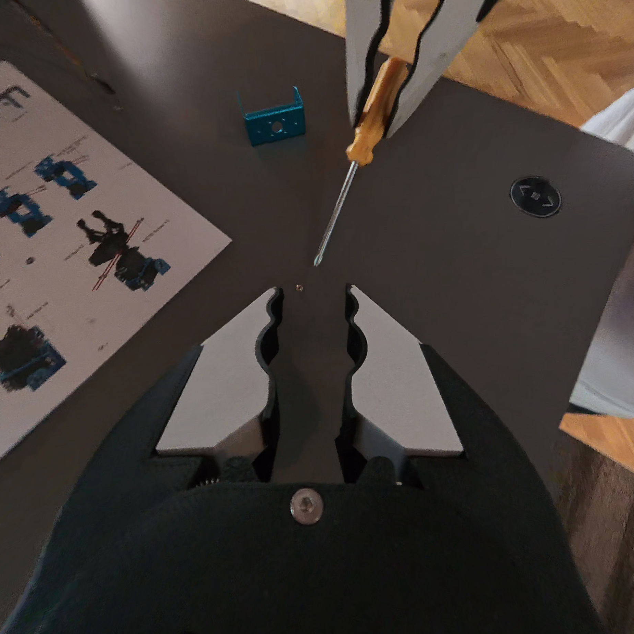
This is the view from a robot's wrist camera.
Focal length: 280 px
Range to the point at (167, 28), in centimeters? Reply in plain English.
Around 25.2 centimeters.
Quick one: depth of the point at (158, 387), in centimeters? Reply in plain English.
7.9 centimeters, roughly.
Pick the nearer of the point at (2, 101) and the point at (615, 622). Reply in plain English.
The point at (2, 101) is nearer the lens.
From the camera, how far is the point at (451, 211), in centimeters? Reply in plain English.
19.2 centimeters.
Can you measure the point at (451, 211) to the point at (33, 541), in centimeters? Reply in plain English.
About 30.7 centimeters.
